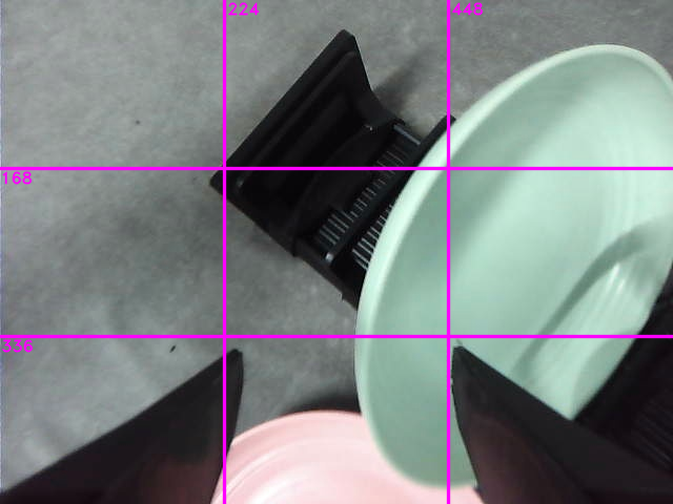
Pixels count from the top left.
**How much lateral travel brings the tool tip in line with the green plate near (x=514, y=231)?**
right 76 millimeters

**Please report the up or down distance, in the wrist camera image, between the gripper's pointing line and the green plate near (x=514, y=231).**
up 3 millimeters

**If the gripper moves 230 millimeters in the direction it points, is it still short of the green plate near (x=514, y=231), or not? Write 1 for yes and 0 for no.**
0

